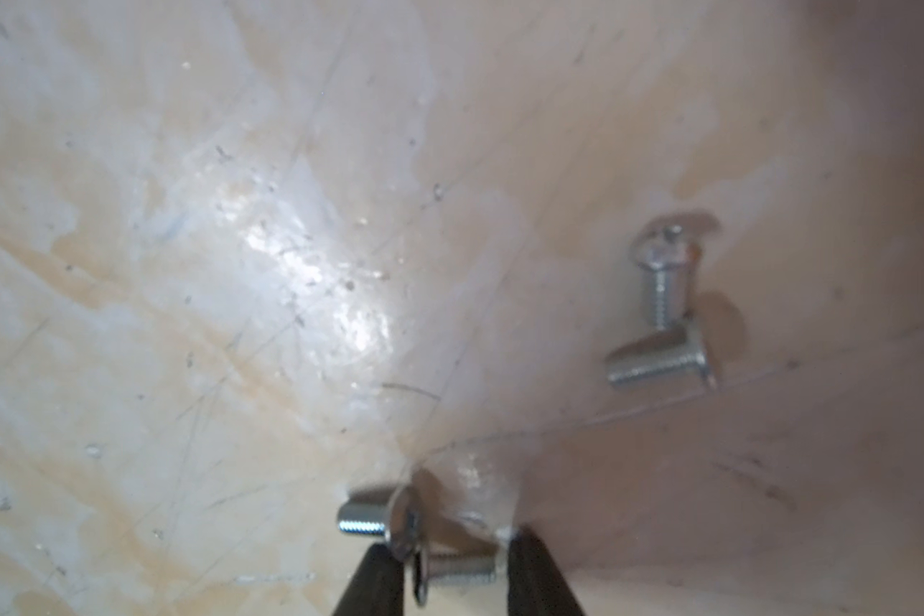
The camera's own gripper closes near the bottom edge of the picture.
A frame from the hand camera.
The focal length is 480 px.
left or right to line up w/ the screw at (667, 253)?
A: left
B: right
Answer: B
